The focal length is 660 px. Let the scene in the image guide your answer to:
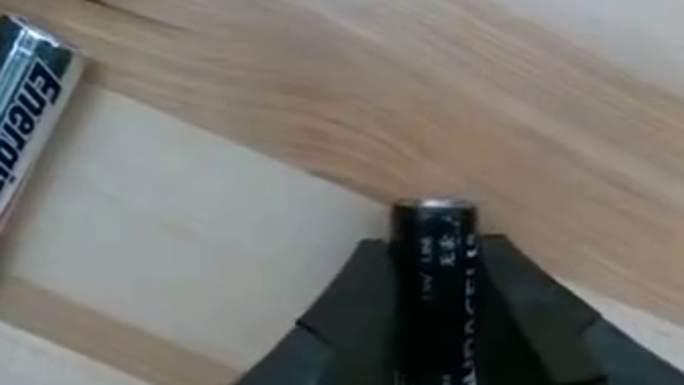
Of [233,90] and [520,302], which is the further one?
[233,90]

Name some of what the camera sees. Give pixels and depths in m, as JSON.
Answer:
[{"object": "black-and-copper battery", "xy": [434, 339], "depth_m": 0.095}]

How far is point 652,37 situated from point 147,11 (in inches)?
3.02

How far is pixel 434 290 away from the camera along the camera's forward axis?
95 millimetres

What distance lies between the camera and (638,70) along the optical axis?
98 mm

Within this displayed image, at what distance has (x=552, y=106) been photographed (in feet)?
0.326

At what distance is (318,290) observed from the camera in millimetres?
104

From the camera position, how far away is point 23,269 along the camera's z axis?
105 mm

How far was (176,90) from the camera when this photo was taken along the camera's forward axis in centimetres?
10.0

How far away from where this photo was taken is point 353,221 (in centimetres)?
10.3

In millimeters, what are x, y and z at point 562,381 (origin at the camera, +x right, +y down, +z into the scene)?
(21, 18, 63)

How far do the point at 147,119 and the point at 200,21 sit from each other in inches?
0.67

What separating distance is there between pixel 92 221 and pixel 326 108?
0.041 meters

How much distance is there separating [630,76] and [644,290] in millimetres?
34

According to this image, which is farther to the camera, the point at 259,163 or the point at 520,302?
the point at 259,163

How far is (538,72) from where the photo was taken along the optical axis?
9.9 cm

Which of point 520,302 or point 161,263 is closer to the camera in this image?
point 520,302

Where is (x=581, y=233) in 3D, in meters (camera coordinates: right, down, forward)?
(0.037, 0.006, 0.102)
